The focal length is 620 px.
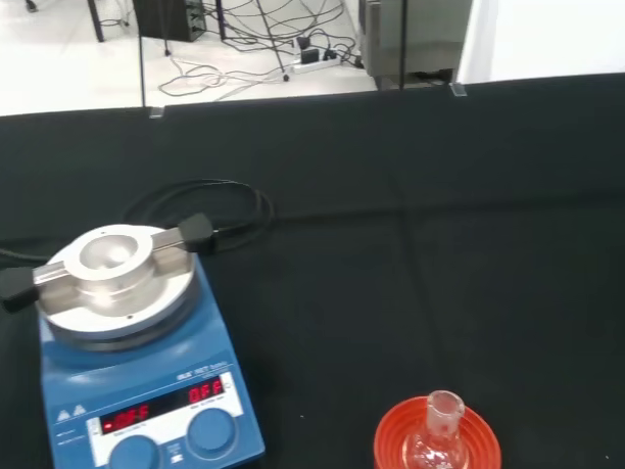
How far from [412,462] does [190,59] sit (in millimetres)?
2656

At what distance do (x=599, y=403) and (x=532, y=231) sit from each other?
24.4cm

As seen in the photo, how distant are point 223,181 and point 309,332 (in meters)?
0.30

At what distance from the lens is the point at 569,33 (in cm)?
150.1

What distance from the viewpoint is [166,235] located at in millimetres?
598

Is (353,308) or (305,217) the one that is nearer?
(353,308)

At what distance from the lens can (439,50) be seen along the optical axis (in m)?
2.37

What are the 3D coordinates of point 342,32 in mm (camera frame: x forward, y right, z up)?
(3035, 146, 979)

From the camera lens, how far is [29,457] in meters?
0.54

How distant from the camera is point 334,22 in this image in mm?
3133

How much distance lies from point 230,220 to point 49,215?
0.23 meters

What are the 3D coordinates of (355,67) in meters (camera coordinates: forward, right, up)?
(2.753, 0.191, 0.733)

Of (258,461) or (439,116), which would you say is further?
(439,116)

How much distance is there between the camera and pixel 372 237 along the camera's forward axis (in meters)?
0.75

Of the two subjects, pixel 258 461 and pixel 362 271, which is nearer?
pixel 258 461

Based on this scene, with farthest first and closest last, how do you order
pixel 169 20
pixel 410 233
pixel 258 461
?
pixel 169 20 → pixel 410 233 → pixel 258 461

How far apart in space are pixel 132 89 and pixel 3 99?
517 mm

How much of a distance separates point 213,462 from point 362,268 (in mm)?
287

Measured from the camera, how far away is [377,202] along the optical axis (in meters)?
0.81

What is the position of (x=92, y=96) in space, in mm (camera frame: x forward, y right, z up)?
(2611, -908, 570)

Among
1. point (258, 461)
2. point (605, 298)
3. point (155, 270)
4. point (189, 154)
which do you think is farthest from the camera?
point (189, 154)

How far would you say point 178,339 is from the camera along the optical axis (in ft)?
1.84

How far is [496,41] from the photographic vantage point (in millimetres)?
1607
